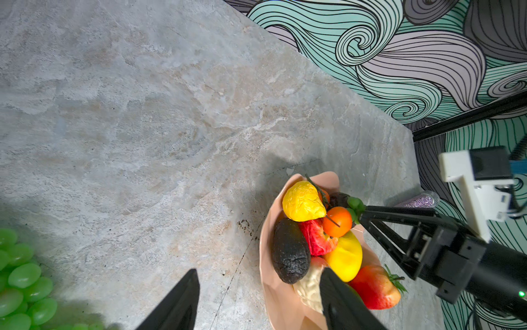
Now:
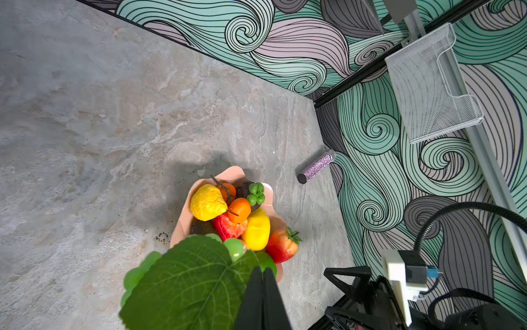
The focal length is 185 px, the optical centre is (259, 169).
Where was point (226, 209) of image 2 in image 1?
[324, 213]
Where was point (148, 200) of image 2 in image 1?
[239, 182]
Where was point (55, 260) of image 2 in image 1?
[157, 209]
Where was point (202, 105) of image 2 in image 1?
[302, 106]
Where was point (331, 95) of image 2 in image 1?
[438, 129]
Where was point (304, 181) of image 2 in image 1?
hidden
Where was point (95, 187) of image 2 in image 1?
[202, 154]
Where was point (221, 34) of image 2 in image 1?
[333, 43]
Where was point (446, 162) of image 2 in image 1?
out of view
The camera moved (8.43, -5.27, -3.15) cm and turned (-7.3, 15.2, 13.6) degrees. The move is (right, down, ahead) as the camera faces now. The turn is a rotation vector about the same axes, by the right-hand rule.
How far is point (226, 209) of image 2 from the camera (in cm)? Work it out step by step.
In image 1: (324, 213)
Lens distortion: small
With the camera's turn undone = (324, 213) rotated by (7.3, -15.2, -13.6) degrees = (277, 177)
Parallax in x = 277 - 226 = 51 px
Pixels from centre = 277 - 259 = 18 px
Depth = (focal length * move right - pixels from centre * move ahead) / parallax = (185 * 8.43 - 18 * (-3.15)) / 51 = (1559.55 - (-56.7)) / 51 = 1616.25 / 51 = 31.7 cm
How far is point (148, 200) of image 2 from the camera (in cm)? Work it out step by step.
In image 1: (239, 182)
Lens distortion: small
With the camera's turn undone = (239, 182) rotated by (7.3, -15.2, -13.6) degrees = (188, 169)
Parallax in x = 188 - 148 = 40 px
Pixels from centre = 188 - 259 = -71 px
Depth = (focal length * move right - pixels from centre * move ahead) / parallax = (185 * 8.43 - (-71) * (-3.15)) / 40 = (1559.55 - 223.65) / 40 = 1335.9 / 40 = 33.4 cm
